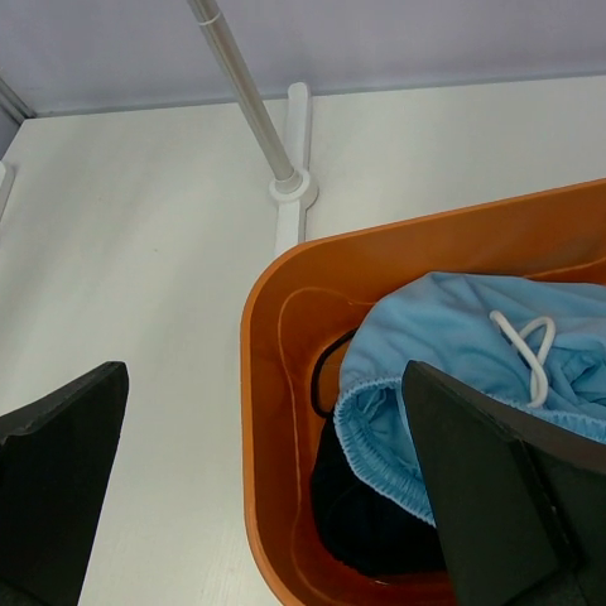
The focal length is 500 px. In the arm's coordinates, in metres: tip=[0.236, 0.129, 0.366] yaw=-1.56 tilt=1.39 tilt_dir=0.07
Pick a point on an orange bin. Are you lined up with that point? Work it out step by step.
Orange bin: at (599, 232)
Spot straight below the gripper: (379, 500)
Gap right in the picture ≈ 0.200 m
Gap up in the picture ≈ 0.188 m
Picture right, in the arm's axes = (cos(yaw), sin(yaw)) = (cos(-1.56), sin(-1.56)) = (0.011, -1.000)
Picture up, in the arm's axes = (-sin(yaw), cos(yaw)) = (1.000, 0.011)
Move = gap right · picture right + gap up · picture up = 0.200 · (0.011, -1.000) + 0.188 · (1.000, 0.011) = (0.190, -0.198) m
New position = tip + move = (0.236, 0.129) + (0.190, -0.198) = (0.426, -0.069) m
Distance to move = √(0.190² + (-0.198)²) = 0.274 m
Lined up (within 0.02 m)? 0.274 ≥ 0.02, so no
